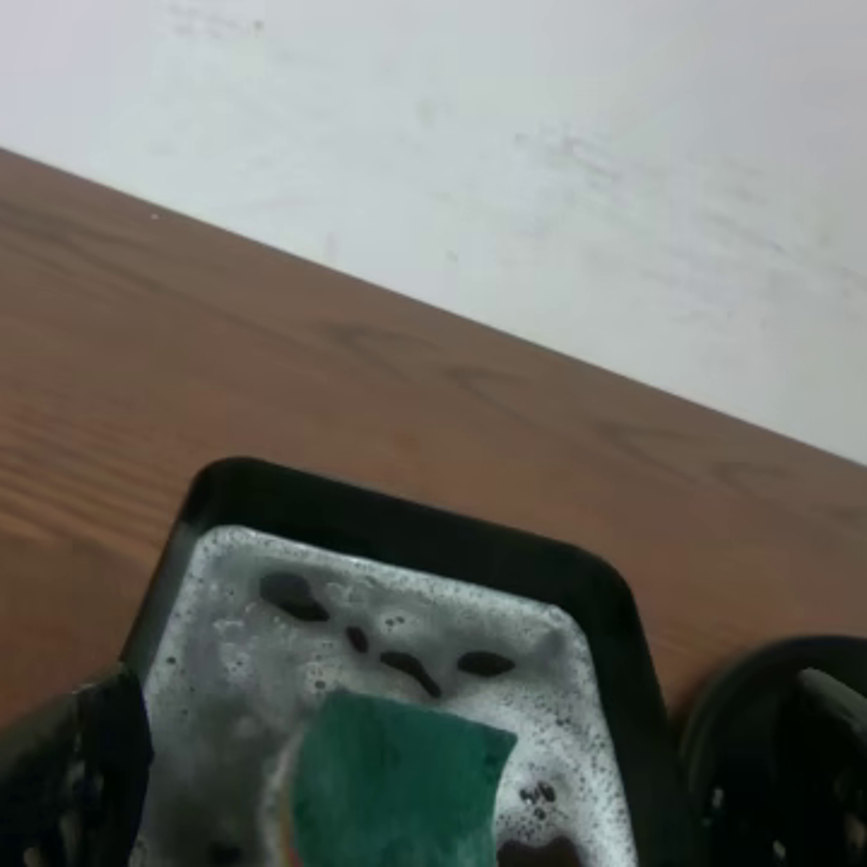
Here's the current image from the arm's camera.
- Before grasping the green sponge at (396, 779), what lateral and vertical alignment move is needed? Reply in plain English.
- Move the gripper 19 mm left and 123 mm down.
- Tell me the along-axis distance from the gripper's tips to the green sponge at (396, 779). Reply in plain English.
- Roughly 93 mm.
